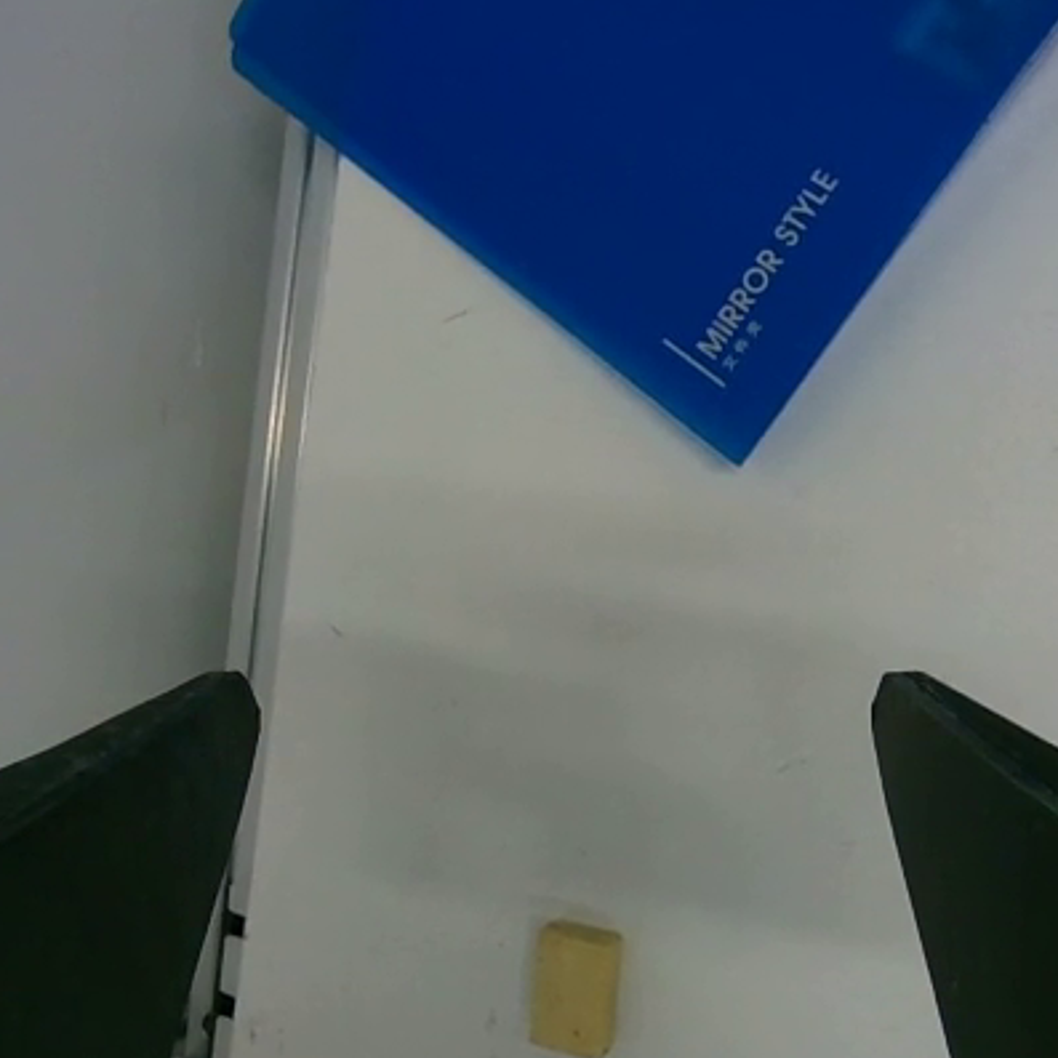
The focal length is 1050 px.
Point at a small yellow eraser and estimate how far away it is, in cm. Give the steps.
Pixel: (579, 958)
Opposite edges: (569, 1055), (581, 925)
Size in pixels = √((581 − 569)² + (1055 − 925)²) = 131 px
Physical size ≈ 3.5 cm
Distance from the camera = focal length × physical size ÷ size in pixels = 1050 × 3.5 ÷ 131 = 28.1 cm
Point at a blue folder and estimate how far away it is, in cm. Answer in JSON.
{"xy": [686, 126], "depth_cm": 27.1}
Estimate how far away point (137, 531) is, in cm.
40.9
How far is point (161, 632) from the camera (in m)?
0.43
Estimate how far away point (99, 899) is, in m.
0.10
